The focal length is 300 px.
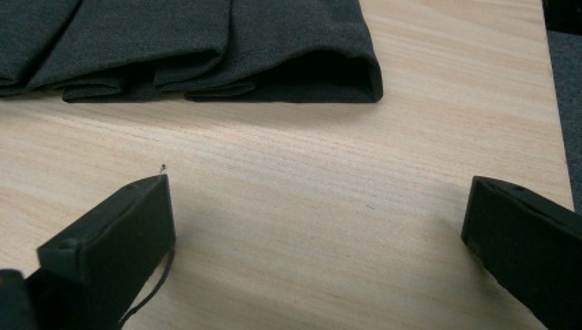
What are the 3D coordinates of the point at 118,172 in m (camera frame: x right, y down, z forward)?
(-0.065, 0.003, 0.112)

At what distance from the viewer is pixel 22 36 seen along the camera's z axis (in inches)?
5.11

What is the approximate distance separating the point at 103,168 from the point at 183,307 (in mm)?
61

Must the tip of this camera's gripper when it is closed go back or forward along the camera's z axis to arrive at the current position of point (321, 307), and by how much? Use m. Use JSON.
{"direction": "back", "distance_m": 0.022}

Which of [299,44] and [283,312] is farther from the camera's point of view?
[299,44]

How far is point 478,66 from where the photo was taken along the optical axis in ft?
0.44

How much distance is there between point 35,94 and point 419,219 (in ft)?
0.54

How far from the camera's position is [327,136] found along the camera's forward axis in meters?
0.12

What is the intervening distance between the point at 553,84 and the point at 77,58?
19.9cm

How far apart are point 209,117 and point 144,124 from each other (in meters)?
0.03

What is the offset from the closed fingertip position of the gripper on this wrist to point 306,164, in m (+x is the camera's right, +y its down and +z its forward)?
(-0.003, -0.007, 0.000)

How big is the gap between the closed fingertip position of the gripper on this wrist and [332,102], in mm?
36

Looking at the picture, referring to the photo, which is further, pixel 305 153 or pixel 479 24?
pixel 479 24

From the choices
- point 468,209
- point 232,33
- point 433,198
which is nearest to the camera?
point 468,209

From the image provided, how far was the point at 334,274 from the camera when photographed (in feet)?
0.31

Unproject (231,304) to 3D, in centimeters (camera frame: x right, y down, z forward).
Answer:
(-1.8, 4.3, 9.1)

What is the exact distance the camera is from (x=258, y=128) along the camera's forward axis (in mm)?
121

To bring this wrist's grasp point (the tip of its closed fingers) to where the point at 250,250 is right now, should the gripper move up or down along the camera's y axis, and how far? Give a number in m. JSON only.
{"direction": "down", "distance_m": 0.022}

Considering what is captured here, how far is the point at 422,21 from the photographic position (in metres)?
0.15

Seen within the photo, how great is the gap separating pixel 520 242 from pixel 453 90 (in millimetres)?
81

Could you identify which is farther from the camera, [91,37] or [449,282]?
[91,37]

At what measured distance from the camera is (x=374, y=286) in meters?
0.09

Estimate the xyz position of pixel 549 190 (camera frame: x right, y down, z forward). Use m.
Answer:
(0.092, 0.009, 0.106)

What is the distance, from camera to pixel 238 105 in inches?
4.99

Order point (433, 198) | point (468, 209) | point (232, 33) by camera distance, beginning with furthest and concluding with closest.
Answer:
1. point (232, 33)
2. point (433, 198)
3. point (468, 209)

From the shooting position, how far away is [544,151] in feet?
0.37

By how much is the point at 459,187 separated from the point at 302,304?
0.225 ft
